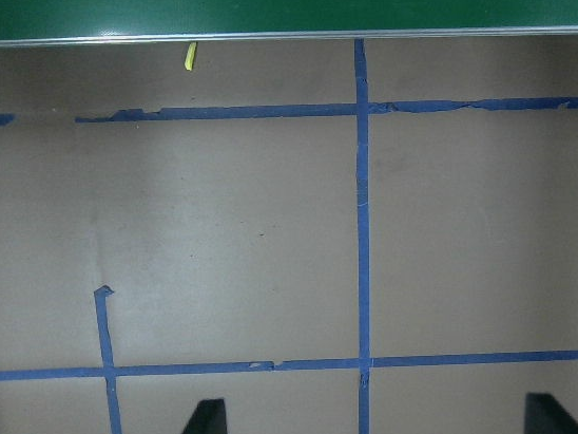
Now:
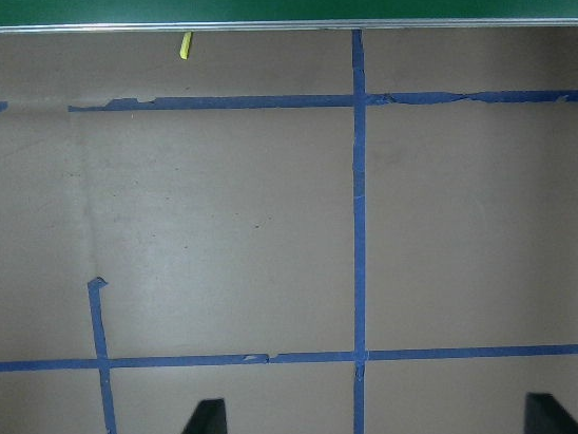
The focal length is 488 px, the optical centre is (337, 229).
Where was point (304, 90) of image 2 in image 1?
[307, 99]
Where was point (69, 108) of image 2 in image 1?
[75, 119]
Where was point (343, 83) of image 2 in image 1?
[346, 93]
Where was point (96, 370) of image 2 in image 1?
[102, 378]
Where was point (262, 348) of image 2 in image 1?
[267, 356]
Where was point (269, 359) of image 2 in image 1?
[274, 366]
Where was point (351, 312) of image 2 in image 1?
[356, 319]
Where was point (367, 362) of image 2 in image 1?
[372, 369]
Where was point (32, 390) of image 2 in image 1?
[38, 398]
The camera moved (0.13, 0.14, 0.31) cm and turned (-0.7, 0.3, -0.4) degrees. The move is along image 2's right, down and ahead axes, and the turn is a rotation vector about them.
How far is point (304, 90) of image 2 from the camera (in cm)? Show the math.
In image 1: (307, 99)
Lens distortion: small
Corrected for the turn = (307, 99) rotated by (0.7, -0.3, 0.4) degrees = (305, 92)
Disparity in y = 92 − 90 = 2 px, too small to triangulate
Estimated depth ≈ 42.7 cm
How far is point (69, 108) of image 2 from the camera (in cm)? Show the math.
In image 1: (75, 119)
Lens distortion: small
Corrected for the turn = (75, 119) rotated by (0.7, -0.3, 0.4) degrees = (72, 111)
Disparity in x = 72 − 69 = 3 px, too small to triangulate
Estimated depth ≈ 42.3 cm
